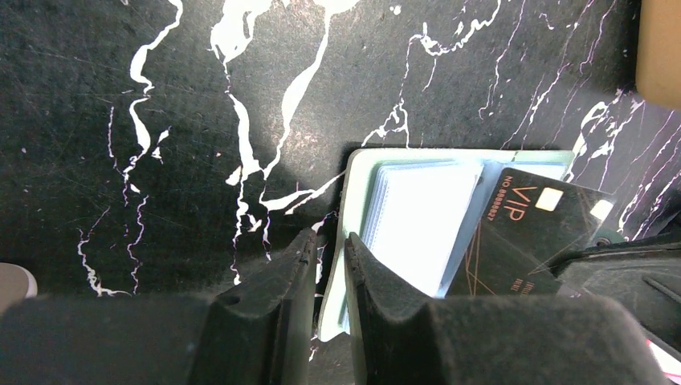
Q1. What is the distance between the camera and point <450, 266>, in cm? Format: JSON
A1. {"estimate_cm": 19.0}

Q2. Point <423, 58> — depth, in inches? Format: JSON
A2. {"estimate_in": 5.4}

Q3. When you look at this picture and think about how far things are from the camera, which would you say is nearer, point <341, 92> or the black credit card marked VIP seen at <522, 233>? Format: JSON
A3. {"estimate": "point <341, 92>"}

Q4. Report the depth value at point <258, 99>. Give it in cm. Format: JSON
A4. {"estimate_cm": 11.6}

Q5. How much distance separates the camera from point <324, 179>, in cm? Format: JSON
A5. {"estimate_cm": 14.2}

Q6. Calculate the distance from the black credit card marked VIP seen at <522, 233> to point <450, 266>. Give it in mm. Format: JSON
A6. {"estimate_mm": 40}

